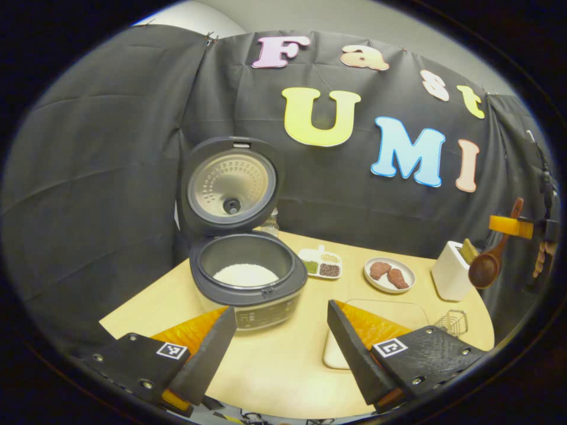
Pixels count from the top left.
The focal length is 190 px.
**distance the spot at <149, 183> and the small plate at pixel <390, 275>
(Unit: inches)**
45 inches.

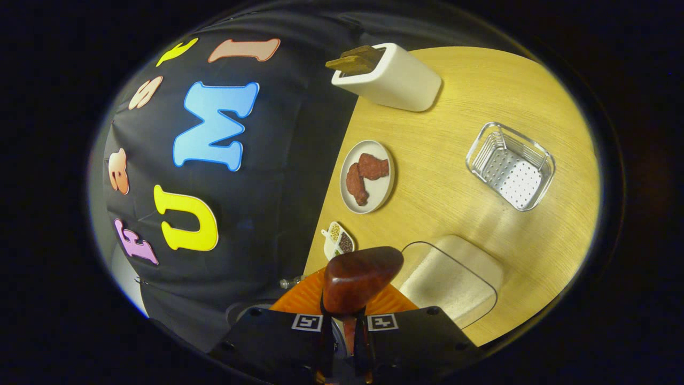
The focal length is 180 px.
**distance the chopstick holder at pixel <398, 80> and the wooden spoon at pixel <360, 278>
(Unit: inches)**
12 inches.

